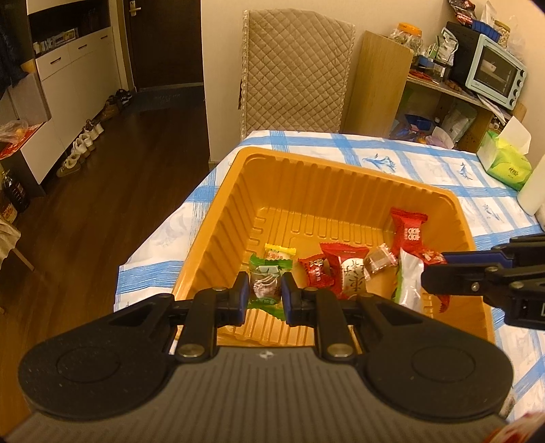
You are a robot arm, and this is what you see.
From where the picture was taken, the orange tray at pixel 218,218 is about 21 cm away.
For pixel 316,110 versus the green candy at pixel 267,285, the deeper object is pixel 316,110.
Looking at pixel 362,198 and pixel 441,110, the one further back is pixel 441,110.
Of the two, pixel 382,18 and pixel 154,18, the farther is pixel 154,18.
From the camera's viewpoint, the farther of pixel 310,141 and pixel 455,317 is pixel 310,141.
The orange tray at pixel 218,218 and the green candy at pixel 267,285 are 8 cm apart.
